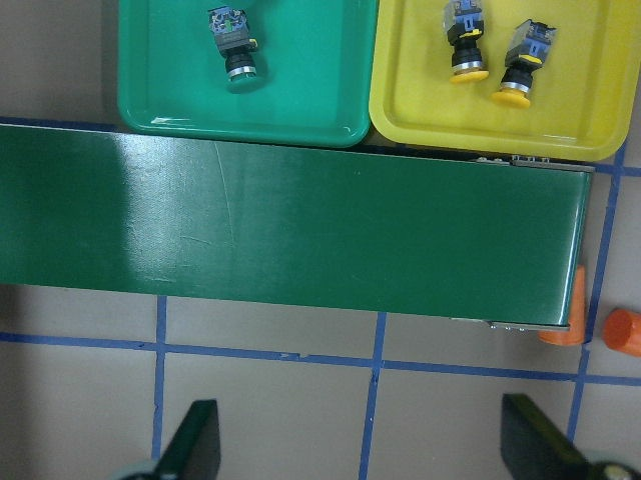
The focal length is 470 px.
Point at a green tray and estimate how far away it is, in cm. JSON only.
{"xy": [312, 57], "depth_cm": 48.4}
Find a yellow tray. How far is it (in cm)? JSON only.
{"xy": [582, 95], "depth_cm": 49.2}
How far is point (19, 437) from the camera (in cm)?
54.9
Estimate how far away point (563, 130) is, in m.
0.497
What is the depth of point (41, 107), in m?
0.492
